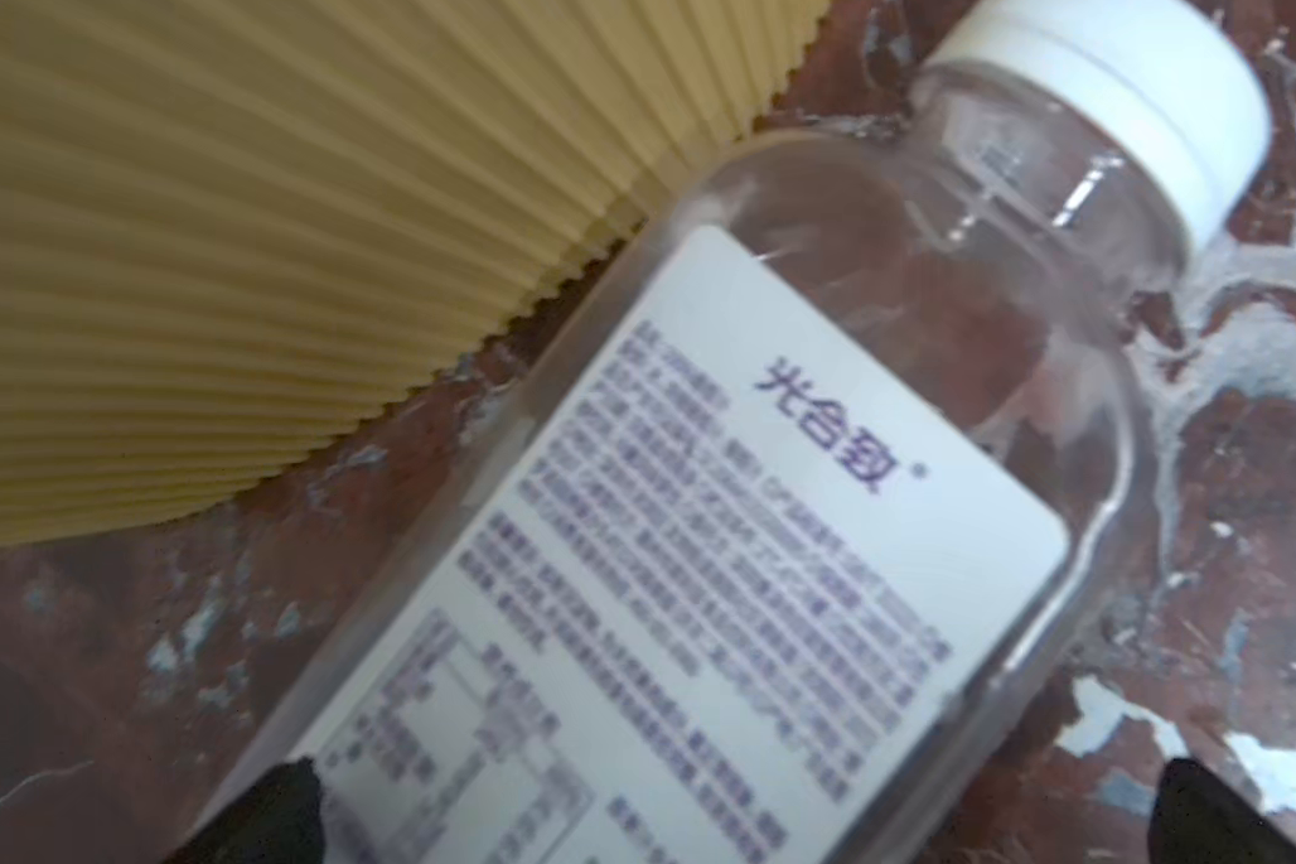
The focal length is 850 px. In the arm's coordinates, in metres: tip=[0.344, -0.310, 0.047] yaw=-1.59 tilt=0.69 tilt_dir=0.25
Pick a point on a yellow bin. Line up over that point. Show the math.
Yellow bin: at (54, 33)
Spot straight below the gripper: (728, 820)
Gap right in the picture ≈ -0.036 m
Gap up in the picture ≈ 0.062 m
Picture right, in the arm's axes = (cos(yaw), sin(yaw)) = (cos(-1.59), sin(-1.59)) = (-0.019, -1.000)
Picture up, in the arm's axes = (-sin(yaw), cos(yaw)) = (1.000, -0.019)
Move = gap right · picture right + gap up · picture up = -0.036 · (-0.019, -1.000) + 0.062 · (1.000, -0.019) = (0.063, 0.035) m
New position = tip + move = (0.344, -0.310) + (0.063, 0.035) = (0.407, -0.275) m
Length of the move = √(0.063² + 0.035²) = 0.072 m
Lined up to begin with (within 0.02 m)? 0.072 ≥ 0.02, so no
